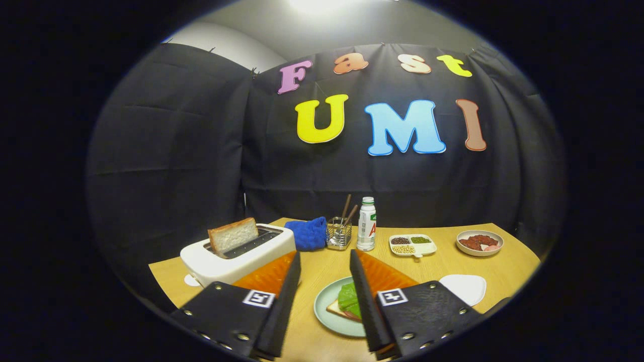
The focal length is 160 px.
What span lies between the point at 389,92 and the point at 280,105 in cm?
66.3

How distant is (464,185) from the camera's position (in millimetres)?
551

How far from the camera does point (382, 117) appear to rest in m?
0.68

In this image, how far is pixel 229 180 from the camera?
3.188 feet

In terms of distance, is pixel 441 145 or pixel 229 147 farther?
pixel 229 147

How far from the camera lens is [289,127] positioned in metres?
0.88

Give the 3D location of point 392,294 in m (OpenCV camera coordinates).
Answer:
(0.034, 0.064, 0.063)

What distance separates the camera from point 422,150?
23.89 inches

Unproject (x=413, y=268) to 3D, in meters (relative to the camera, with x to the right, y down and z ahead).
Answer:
(0.244, 0.260, 0.360)

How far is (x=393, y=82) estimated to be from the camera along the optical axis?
0.63m

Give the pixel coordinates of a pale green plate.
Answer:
(327, 314)

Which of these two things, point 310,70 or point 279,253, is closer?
point 279,253

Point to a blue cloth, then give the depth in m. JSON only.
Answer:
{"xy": [308, 233], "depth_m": 0.549}

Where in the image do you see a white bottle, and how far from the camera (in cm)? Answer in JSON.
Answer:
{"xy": [367, 223], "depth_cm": 49.6}

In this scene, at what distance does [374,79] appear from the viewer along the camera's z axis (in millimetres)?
668

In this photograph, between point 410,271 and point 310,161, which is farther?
point 310,161

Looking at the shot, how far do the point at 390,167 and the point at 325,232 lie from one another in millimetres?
418

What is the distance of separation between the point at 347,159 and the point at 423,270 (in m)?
0.62

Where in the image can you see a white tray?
(465, 286)

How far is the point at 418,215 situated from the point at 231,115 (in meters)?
1.32

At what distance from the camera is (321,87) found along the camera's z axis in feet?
2.63

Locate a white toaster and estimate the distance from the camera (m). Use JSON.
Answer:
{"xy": [236, 254], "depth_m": 0.209}
